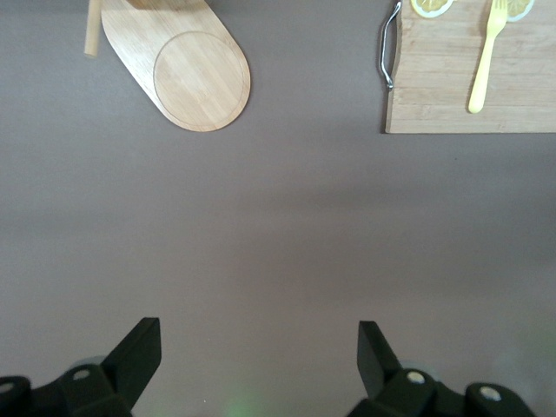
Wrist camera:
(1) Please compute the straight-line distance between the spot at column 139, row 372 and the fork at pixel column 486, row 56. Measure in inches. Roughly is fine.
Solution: 22 inches
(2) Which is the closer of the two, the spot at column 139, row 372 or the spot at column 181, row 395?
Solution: The spot at column 139, row 372
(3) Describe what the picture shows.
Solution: Two black gripper fingers reach over a plain grey surface, with a rounded wooden board at the top left and a wooden board with a metal handle, a fork and lemon slices at the top right.
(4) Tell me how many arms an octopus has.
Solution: An octopus has eight arms.
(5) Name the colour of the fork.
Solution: Pale yellow
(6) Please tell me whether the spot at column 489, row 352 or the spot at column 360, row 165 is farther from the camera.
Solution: The spot at column 489, row 352
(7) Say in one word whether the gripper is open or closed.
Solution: Open
